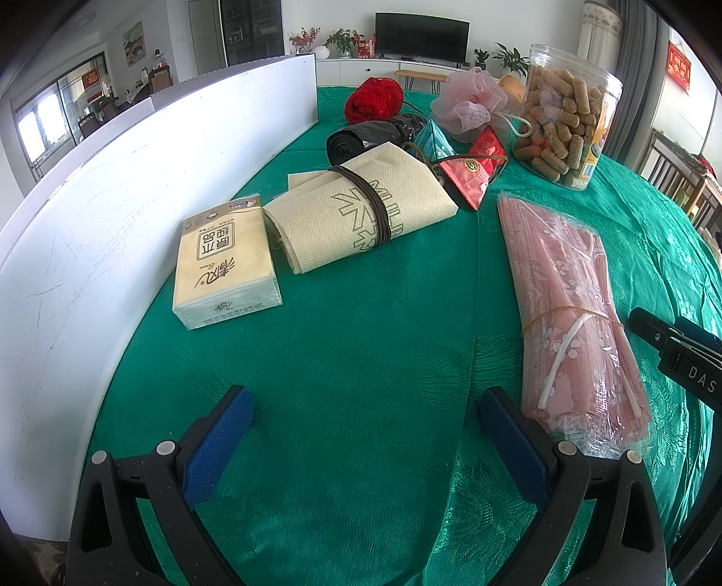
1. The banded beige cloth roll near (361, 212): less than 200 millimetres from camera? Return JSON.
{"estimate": true}
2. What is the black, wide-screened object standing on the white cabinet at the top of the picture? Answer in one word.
Television
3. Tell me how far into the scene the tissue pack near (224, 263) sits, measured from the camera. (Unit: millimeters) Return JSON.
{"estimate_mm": 121}
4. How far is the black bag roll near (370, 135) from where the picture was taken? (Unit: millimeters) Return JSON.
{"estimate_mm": 177}
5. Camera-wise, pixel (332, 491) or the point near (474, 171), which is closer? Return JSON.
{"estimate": "pixel (332, 491)"}
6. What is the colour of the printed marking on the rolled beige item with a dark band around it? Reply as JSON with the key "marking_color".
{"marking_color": "green"}
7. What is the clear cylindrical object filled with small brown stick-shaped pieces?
It is a clear jar.
